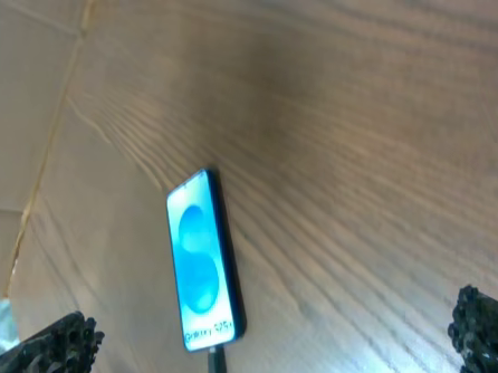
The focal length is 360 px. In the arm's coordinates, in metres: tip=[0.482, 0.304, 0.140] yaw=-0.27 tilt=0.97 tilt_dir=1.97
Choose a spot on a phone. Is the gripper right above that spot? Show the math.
Phone: pixel (207, 279)
Spot straight below the gripper: (436, 317)
Error right in the image: about -0.186 m
Error up in the image: about 0.026 m
Image right, in the arm's axes = (cos(yaw), sin(yaw)) = (cos(-0.27), sin(-0.27)) = (0.964, -0.267)
Image up, in the arm's axes = (-sin(yaw), cos(yaw)) = (0.267, 0.964)
Move = error right * image right + error up * image up = -0.186 * (0.964, -0.267) + 0.026 * (0.267, 0.964) = (-0.172, 0.075) m
Goal = tip + move = (0.482, 0.304) + (-0.172, 0.075) = (0.310, 0.379) m
Length of the move = sqrt((-0.172)^2 + 0.075^2) = 0.188 m
Lined up (within 0.02 m)? 0.188 >= 0.02, so no
